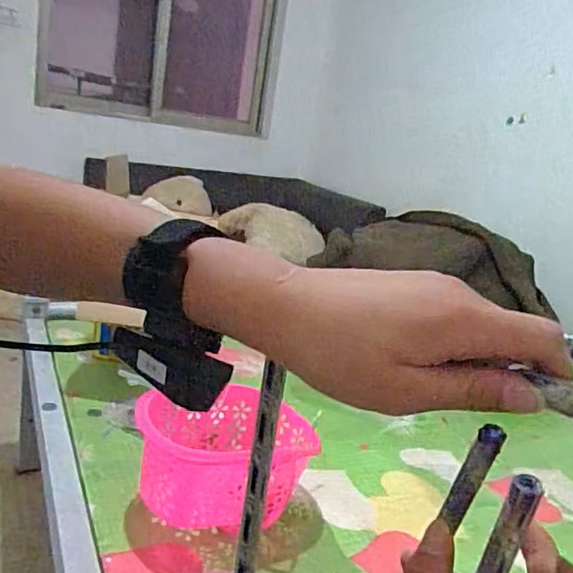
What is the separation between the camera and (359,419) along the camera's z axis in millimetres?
1151

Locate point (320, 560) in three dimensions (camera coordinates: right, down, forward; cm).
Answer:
(4.5, 36.0, 74.2)

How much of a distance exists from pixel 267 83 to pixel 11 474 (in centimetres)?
185.0

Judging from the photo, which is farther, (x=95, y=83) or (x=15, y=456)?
(x=95, y=83)

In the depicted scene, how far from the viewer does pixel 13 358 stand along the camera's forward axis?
6.094ft

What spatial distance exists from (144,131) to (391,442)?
1867 millimetres

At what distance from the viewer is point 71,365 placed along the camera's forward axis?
44.39 inches

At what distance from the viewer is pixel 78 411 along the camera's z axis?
97.4 centimetres

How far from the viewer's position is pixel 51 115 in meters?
2.19

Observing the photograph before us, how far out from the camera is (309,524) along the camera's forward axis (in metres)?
0.81

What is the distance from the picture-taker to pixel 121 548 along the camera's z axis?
0.70 m

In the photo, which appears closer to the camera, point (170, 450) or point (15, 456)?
point (170, 450)

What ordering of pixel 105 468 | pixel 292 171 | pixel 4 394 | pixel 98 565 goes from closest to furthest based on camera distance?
pixel 98 565
pixel 105 468
pixel 4 394
pixel 292 171

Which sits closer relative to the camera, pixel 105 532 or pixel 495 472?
pixel 105 532

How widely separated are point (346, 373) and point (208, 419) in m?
0.65

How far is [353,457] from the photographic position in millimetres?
1005

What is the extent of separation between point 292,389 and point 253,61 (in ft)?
5.72

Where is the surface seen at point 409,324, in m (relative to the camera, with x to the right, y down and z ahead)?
(0.055, 0.017, 0.255)

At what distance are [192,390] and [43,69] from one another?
2220 millimetres

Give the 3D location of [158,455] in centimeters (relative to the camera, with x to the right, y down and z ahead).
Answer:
(-15.7, 20.7, 69.4)

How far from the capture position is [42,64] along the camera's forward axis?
216.5 centimetres

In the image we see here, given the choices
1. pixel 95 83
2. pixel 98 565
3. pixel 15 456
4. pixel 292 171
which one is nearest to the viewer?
pixel 98 565

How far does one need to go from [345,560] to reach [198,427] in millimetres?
290
